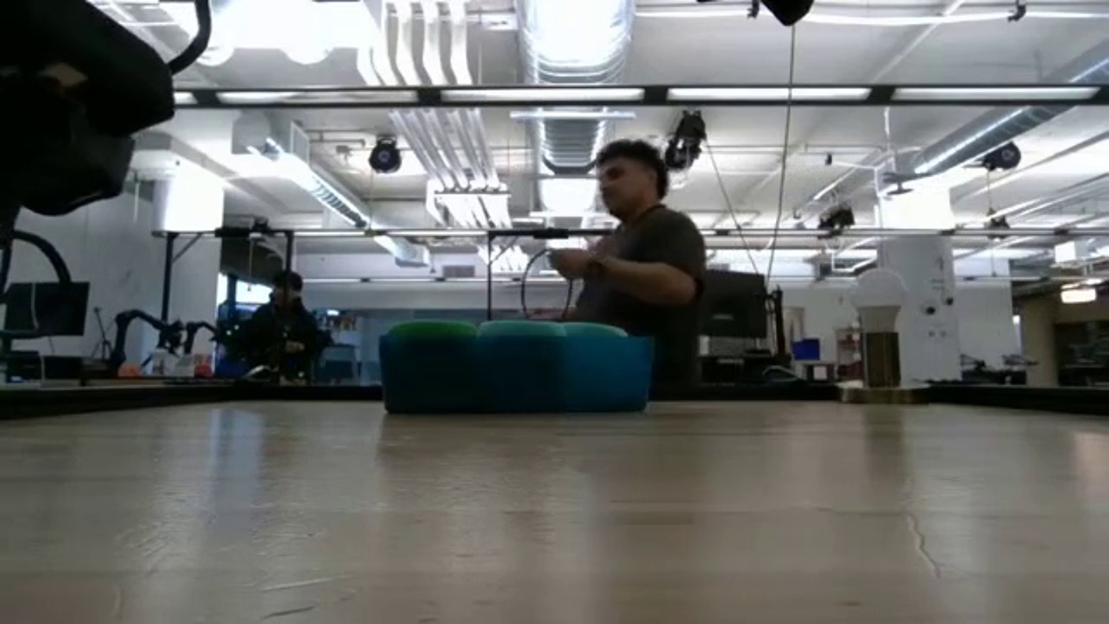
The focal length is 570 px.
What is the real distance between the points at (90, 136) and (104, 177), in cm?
1.9
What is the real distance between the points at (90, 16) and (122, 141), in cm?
10.5
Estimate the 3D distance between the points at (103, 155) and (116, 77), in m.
0.090
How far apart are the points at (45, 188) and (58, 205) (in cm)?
1.3
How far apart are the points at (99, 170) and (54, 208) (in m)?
0.037
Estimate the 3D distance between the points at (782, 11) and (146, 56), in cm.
42.2
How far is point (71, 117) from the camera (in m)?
0.206
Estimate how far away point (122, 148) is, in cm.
26.6
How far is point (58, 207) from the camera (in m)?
0.269
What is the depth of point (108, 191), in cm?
26.5
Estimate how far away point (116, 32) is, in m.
0.189
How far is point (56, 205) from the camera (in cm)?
27.0
